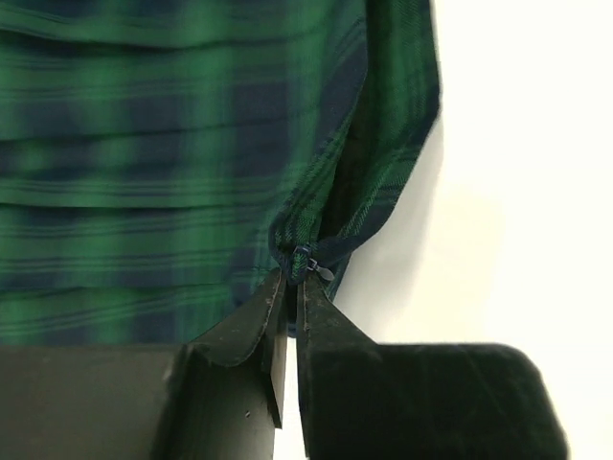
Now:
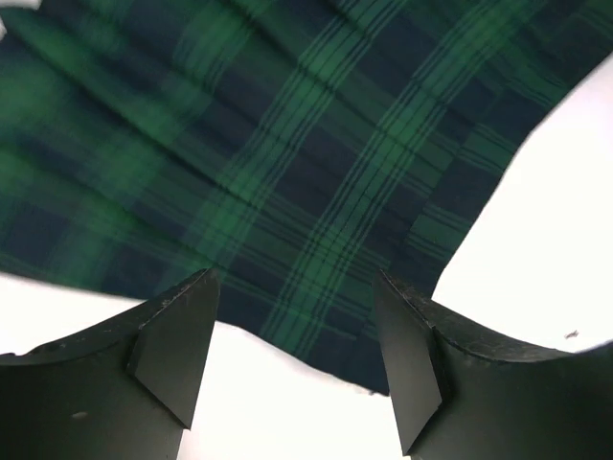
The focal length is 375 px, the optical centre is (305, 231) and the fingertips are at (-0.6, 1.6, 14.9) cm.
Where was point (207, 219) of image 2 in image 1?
[184, 247]
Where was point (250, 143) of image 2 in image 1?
[182, 150]
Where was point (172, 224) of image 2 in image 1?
[164, 274]
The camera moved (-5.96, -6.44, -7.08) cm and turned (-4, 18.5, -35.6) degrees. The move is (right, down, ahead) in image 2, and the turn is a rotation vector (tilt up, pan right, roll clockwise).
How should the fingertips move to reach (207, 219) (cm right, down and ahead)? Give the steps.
Match in image 1: (184, 247)
Lens distortion: small
Corrected for the turn = (184, 247) rotated by (4, -18.5, 35.6) degrees = (62, 95)
Parallax in x = 62 − 207 = -145 px
Pixels from centre = 62 − 305 = -243 px
Depth = (focal length × move right − pixels from centre × move ahead) ÷ parallax = (375 × (-5.96) − (-243) × (-7.08)) ÷ (-145) = (-2235 − 1720.44) ÷ (-145) = -3955.44 ÷ (-145) = 27.3 cm
Right of the camera = (x − centre x) × depth ÷ focal length = (207 − 305) × 27.3 ÷ 375 = -7.1 cm
Down from the camera = (y − centre y) × depth ÷ focal length = (219 − 231) × 27.3 ÷ 375 = -0.9 cm
From the fingertips = (right, down, depth) − fingertips = (-7.1, -0.9, 27.3) − (-0.6, 1.6, 14.9) = (-6.5, -2.5, 12.4) cm
Would the fingertips close on that exact spot? no
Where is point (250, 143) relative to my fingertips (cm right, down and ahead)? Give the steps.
Match in image 1: (182, 150)
Lens distortion: small
Corrected for the turn = (182, 150) rotated by (4, -18.5, 35.6) degrees = (128, 2)
Parallax in y = 2 − 143 = -141 px
Pixels from centre = 2 − 231 = -229 px
Depth = (focal length × move down − pixels from centre × move ahead) ÷ parallax = (375 × (-6.44) − (-229) × (-7.08)) ÷ (-141) = (-2415 − 1621.32) ÷ (-141) = -4036.32 ÷ (-141) = 28.6 cm
Right of the camera = (x − centre x) × depth ÷ focal length = (250 − 305) × 28.6 ÷ 375 = -4.2 cm
Down from the camera = (y − centre y) × depth ÷ focal length = (143 − 231) × 28.6 ÷ 375 = -6.7 cm
From the fingertips = (right, down, depth) − fingertips = (-4.2, -6.7, 28.6) − (-0.6, 1.6, 14.9) = (-3.6, -8.3, 13.7) cm
Would the fingertips close on that exact spot? no
